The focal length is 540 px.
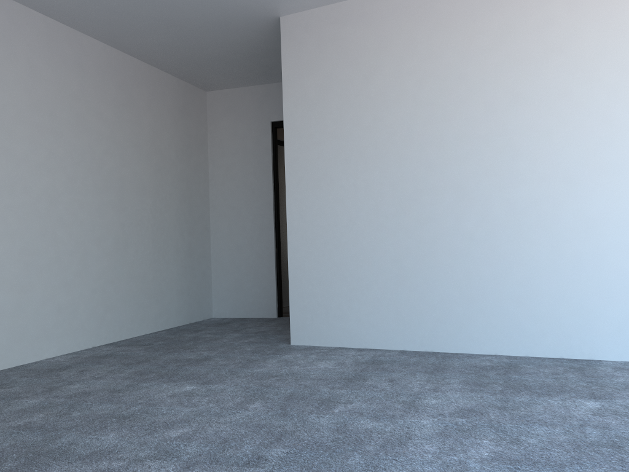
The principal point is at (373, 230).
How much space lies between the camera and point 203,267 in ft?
19.0

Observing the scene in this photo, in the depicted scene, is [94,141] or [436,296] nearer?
[436,296]

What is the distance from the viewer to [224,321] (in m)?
5.56

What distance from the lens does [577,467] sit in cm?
170

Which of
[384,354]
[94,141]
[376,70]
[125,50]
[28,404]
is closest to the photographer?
[28,404]

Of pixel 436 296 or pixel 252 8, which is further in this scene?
pixel 252 8

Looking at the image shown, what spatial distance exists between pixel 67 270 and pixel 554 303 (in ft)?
11.5

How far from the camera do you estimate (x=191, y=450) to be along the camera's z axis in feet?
6.45

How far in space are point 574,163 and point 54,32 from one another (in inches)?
151

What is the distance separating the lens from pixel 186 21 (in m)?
4.17

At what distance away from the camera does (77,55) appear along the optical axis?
13.9 feet

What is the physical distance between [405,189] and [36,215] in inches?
103

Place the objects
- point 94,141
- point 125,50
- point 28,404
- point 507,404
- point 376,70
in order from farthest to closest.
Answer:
point 125,50
point 94,141
point 376,70
point 28,404
point 507,404

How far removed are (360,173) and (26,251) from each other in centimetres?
238

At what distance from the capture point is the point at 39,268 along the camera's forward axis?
3.83m

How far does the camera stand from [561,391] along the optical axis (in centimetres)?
256

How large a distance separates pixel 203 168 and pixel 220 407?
12.7ft

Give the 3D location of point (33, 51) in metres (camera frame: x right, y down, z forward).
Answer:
(-2.43, -1.28, 3.86)

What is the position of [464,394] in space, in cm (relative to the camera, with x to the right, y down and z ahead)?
(43, 78, 256)

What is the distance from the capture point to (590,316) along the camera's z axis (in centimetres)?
321

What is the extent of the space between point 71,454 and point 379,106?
2.73 m

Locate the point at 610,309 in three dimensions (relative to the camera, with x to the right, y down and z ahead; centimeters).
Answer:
(139, 46, 316)
